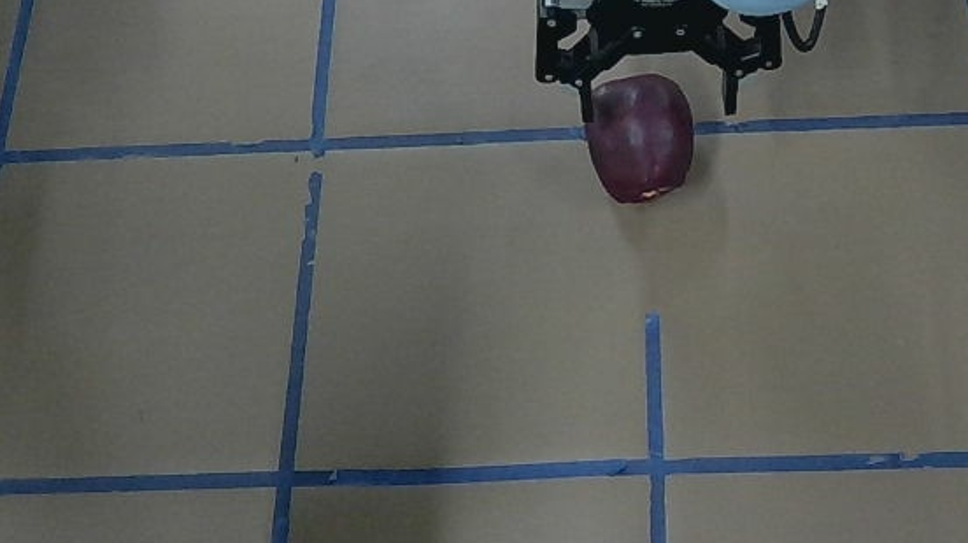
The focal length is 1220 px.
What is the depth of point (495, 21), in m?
0.932
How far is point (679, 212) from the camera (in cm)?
85.9
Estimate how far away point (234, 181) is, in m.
0.893
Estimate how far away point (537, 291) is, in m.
0.838
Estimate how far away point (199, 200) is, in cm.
88.1
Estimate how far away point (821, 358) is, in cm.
80.7
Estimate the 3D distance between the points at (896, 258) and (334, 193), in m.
0.398
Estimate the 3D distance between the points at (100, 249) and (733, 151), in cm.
45.5
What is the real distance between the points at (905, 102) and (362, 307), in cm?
41.0
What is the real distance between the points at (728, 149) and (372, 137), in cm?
26.1
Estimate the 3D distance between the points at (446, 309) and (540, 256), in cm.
7.4
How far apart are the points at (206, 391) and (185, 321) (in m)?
0.052
